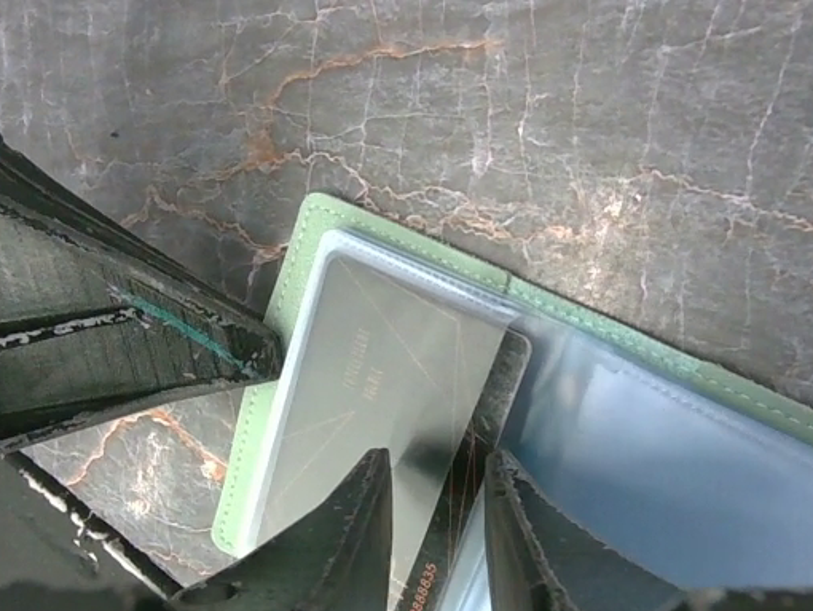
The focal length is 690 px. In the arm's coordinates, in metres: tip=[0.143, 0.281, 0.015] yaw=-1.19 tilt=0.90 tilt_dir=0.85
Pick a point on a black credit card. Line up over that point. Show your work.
Black credit card: at (410, 399)
Spot straight below the gripper: (445, 459)
Error right in the image ≈ -0.009 m
Error up in the image ≈ 0.013 m
Image right, in the arm's axes = (cos(yaw), sin(yaw)) = (cos(-1.19), sin(-1.19)) = (0.372, -0.928)
Image up, in the arm's axes = (-sin(yaw), cos(yaw)) = (0.928, 0.372)
Move = error right · image right + error up · image up = -0.009 · (0.372, -0.928) + 0.013 · (0.928, 0.372) = (0.009, 0.013) m
New position = tip + move = (0.143, 0.281) + (0.009, 0.013) = (0.152, 0.294) m
Length of the move = √(0.009² + 0.013²) = 0.016 m
Already lined up (within 0.02 m)? 0.016 < 0.02, so yes
